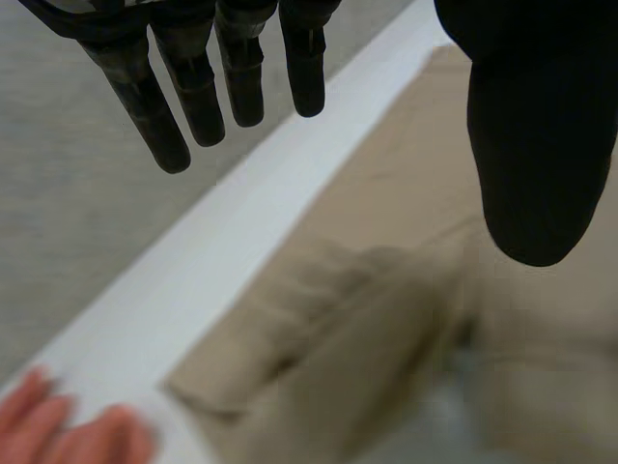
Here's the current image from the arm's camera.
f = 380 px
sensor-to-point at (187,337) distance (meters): 0.371
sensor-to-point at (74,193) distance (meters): 0.598
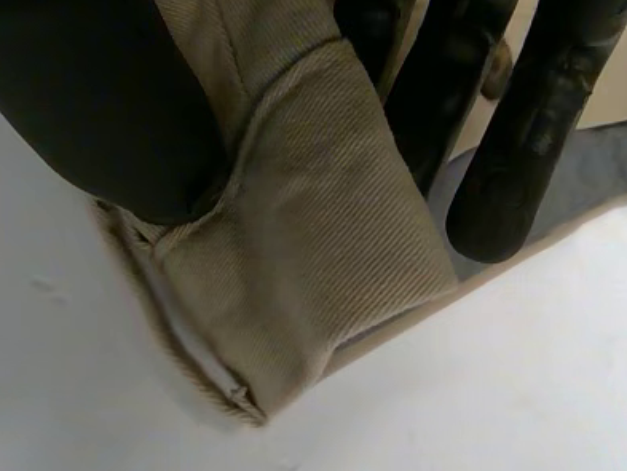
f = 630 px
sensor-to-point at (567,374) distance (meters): 0.185
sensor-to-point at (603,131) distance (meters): 0.220
